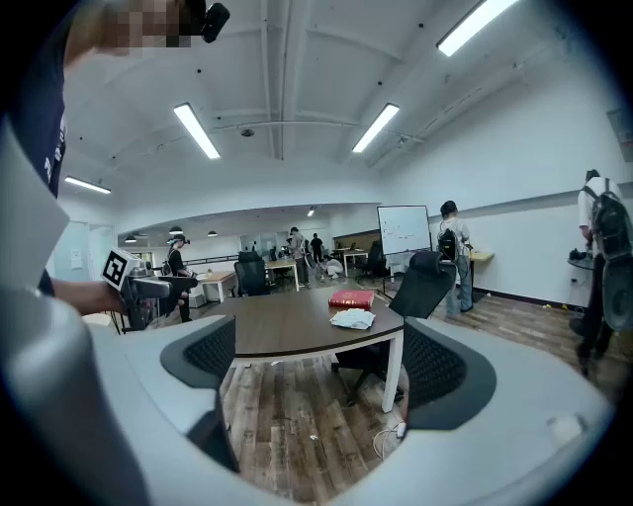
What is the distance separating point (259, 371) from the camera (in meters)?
1.233

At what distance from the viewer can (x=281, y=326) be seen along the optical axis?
0.745 metres

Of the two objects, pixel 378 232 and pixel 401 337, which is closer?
pixel 401 337

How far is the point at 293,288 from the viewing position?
4.155 m

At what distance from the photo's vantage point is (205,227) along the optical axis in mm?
4652

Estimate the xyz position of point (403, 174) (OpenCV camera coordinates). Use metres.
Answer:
(2.218, -1.862, 3.263)

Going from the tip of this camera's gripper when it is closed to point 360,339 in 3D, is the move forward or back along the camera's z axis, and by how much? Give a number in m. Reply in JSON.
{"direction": "forward", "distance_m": 0.471}

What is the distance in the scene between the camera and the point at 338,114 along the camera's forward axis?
7.360 feet

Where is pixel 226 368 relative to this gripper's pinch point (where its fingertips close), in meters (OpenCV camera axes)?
(-0.041, 0.012, -0.046)

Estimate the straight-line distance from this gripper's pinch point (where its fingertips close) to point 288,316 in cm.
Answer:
85.9

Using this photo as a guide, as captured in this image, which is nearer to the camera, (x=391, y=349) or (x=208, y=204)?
(x=391, y=349)

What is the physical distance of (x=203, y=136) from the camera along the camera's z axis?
1.592 metres

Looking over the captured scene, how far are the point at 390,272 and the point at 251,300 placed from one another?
3605 mm

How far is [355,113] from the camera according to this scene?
220.5 cm

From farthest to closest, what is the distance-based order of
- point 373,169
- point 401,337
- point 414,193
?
point 373,169 → point 414,193 → point 401,337

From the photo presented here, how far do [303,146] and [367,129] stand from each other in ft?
6.028

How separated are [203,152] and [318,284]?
4.760 metres

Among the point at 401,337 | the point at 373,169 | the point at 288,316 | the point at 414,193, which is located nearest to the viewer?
the point at 401,337

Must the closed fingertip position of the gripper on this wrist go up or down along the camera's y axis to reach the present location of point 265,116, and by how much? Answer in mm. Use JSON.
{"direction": "up", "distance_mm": 2520}

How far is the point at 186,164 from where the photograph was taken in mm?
2952

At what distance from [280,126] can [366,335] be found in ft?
11.205

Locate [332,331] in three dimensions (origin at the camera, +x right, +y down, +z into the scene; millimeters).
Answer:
(82, 402, 657)

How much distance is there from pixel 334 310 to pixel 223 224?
17.375 ft

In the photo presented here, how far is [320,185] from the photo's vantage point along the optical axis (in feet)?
12.184

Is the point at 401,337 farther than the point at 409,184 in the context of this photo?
No

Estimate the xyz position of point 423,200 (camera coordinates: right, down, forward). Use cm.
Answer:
(241.5, -106.3, 283.5)

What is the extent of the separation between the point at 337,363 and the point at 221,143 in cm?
446.8
